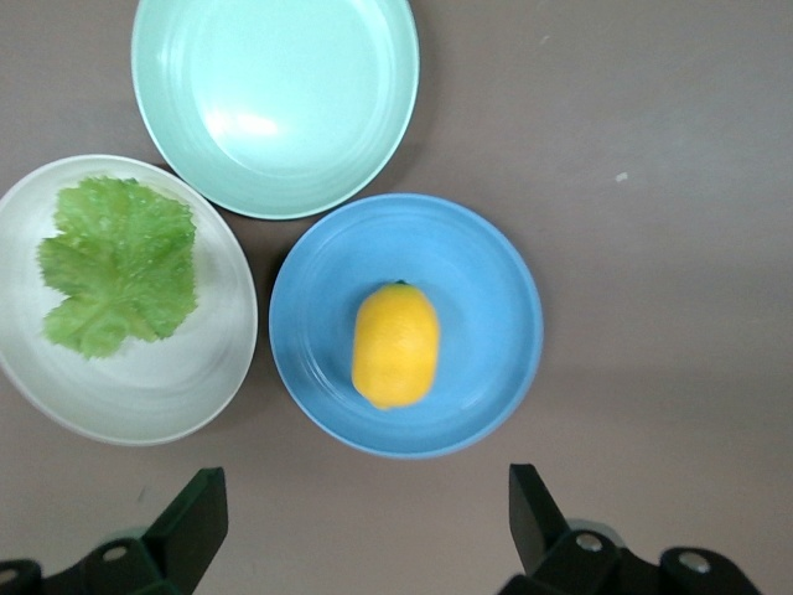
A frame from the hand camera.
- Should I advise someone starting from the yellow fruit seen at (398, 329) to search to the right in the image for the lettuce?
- no
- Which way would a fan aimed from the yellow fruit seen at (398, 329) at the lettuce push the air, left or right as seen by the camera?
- left
